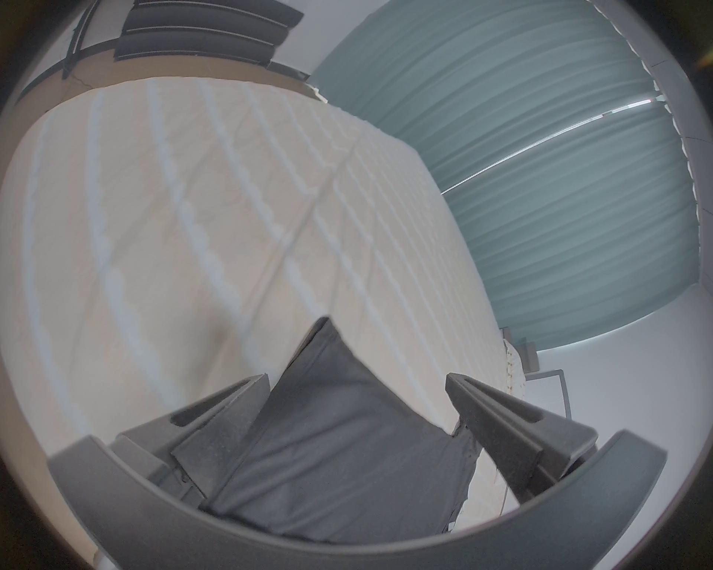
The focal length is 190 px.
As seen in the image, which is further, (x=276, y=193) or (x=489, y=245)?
(x=489, y=245)

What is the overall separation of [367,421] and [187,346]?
0.185m

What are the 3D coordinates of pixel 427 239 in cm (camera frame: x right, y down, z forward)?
(20.5, -13.0, 52.2)

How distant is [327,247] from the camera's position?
0.787 feet

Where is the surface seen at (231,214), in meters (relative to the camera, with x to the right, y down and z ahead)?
(-0.122, -0.069, 0.163)

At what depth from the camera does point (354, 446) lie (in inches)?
6.41

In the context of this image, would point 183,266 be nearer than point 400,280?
Yes

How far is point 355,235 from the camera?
0.946 feet

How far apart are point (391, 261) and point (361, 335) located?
0.158 meters

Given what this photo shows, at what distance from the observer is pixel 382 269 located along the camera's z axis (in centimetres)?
31.0

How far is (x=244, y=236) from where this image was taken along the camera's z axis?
167 mm

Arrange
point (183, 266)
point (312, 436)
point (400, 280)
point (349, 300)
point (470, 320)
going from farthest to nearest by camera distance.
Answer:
point (470, 320) → point (400, 280) → point (349, 300) → point (312, 436) → point (183, 266)

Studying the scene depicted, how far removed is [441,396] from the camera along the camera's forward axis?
330 mm

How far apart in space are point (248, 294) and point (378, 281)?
0.623ft

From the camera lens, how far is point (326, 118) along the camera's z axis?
35.7 centimetres

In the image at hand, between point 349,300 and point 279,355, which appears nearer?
point 279,355

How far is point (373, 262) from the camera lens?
0.299m

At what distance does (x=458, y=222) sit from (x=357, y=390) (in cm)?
145.4

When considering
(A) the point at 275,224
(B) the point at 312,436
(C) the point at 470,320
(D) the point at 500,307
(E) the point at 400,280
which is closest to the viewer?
(B) the point at 312,436

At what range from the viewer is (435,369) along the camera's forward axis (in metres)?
0.341

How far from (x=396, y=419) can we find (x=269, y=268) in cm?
24.5

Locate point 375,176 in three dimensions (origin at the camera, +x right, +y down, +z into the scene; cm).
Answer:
(4.7, -25.6, 41.7)

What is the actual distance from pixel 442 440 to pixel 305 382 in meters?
0.295
